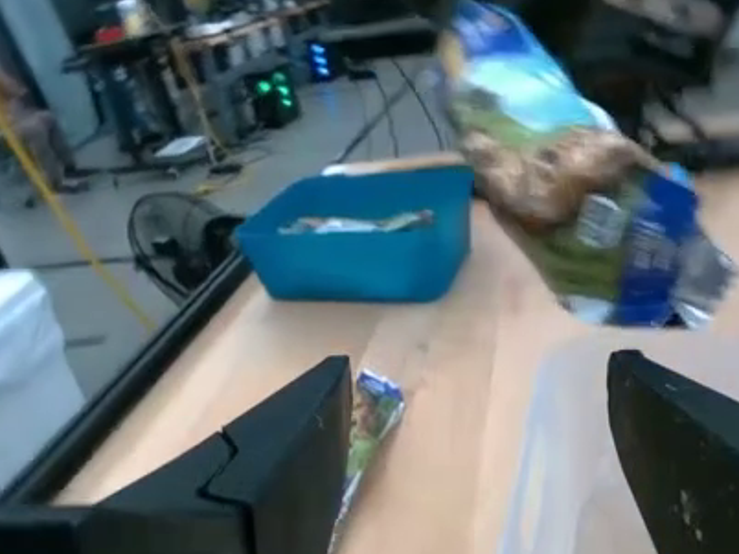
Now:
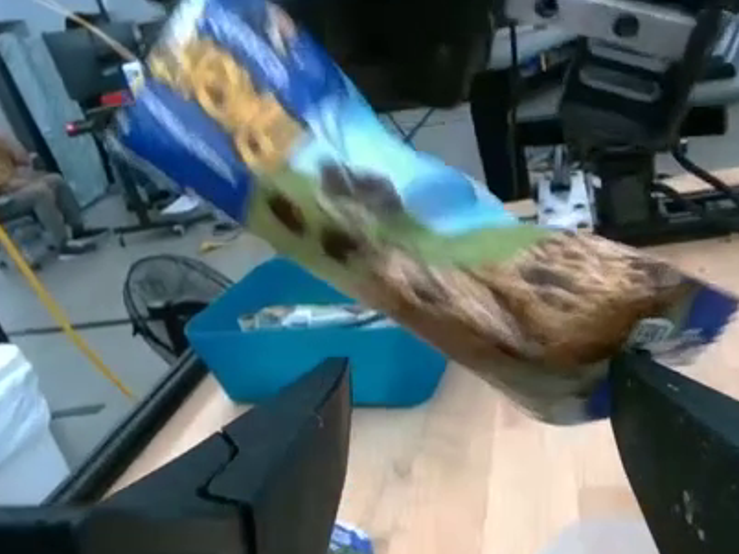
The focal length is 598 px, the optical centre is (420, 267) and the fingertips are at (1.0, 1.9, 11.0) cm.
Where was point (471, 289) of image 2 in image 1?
[508, 159]
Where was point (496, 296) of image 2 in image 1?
[522, 164]
